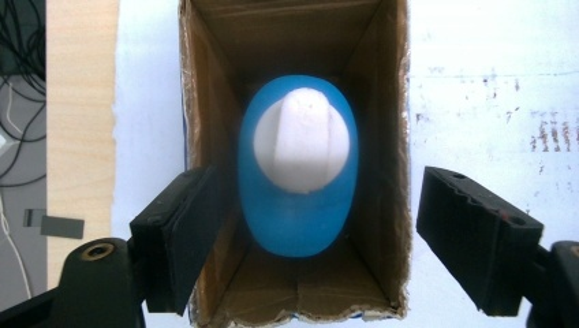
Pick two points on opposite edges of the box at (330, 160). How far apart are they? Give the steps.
True size ≈ 9.7 cm
Edges: (190, 163), (407, 159)
Size in the image = √((407 − 190)² + (163 − 159)²) = 217 px
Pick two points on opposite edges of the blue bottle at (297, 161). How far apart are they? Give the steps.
True size ≈ 8.1 cm
Edges: (297, 75), (297, 256)
Size in the image = 256 − 75 = 181 px
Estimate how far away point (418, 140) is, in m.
0.293
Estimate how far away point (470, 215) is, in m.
0.077
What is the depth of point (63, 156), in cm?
31.6
